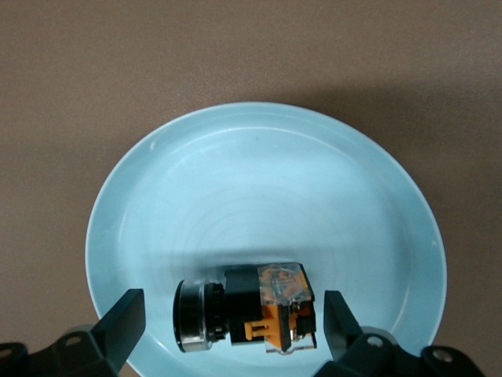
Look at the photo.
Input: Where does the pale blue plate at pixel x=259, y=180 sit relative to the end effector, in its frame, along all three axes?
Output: That's 13mm right, 69mm up and 1mm back.
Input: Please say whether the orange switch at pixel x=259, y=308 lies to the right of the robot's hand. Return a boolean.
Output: true
